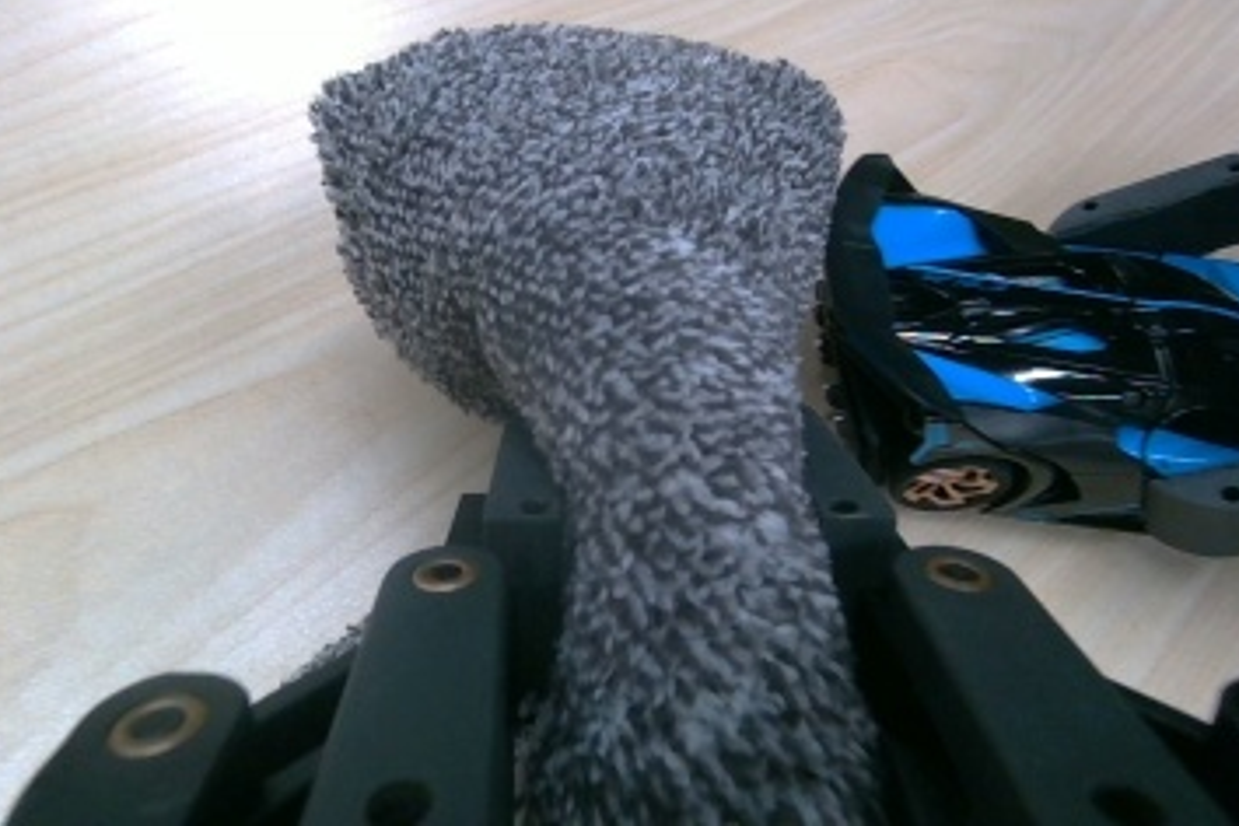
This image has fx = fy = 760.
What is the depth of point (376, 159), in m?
0.100
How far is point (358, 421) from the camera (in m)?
0.149
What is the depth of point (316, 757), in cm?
6.6
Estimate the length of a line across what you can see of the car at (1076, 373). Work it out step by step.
True span ≈ 5.8 cm
Edges: (1054, 519), (1097, 246)
Apparent span = √((1097 - 1054)² + (519 - 246)²) = 276 px
